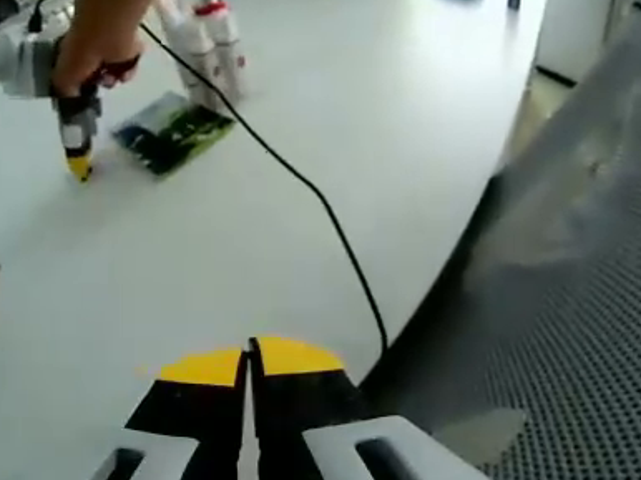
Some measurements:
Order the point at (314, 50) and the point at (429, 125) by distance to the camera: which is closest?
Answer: point at (429, 125)
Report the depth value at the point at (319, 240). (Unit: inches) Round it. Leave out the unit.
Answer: 12
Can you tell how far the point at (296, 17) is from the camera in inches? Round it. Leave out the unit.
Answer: 24
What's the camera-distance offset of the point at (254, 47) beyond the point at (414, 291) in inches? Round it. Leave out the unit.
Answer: 10
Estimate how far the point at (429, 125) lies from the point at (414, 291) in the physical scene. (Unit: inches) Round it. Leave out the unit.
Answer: 8
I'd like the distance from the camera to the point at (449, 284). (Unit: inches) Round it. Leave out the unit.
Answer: 11
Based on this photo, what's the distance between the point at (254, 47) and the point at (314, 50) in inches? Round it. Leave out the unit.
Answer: 4
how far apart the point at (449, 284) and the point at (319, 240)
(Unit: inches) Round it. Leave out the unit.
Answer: 5
